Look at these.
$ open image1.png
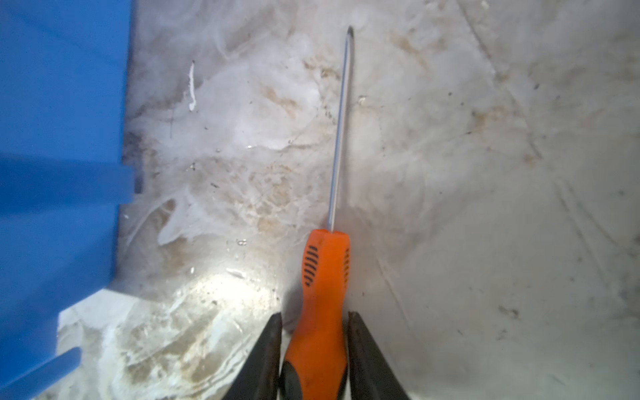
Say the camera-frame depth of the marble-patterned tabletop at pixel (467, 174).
8.7cm
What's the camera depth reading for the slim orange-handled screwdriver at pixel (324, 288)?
8.4cm
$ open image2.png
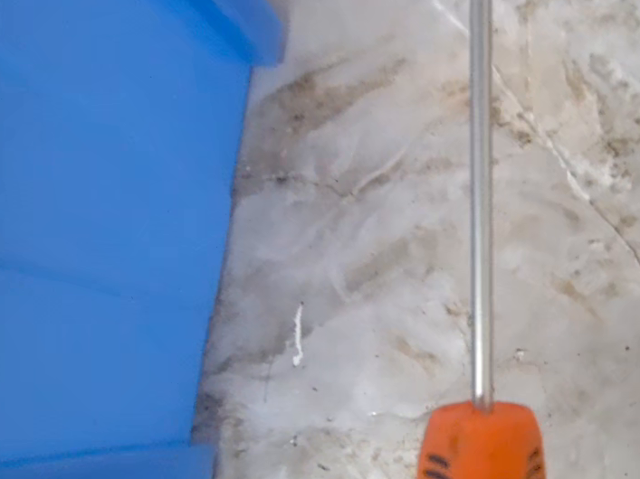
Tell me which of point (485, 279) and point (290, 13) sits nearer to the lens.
point (485, 279)
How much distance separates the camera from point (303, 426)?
20.1cm
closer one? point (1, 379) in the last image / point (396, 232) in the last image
point (1, 379) in the last image
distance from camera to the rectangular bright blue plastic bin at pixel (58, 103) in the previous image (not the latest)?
7.7cm
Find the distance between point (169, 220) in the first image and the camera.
10.4cm
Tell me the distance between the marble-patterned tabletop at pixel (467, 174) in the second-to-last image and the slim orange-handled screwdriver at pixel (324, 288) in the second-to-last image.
6.9cm
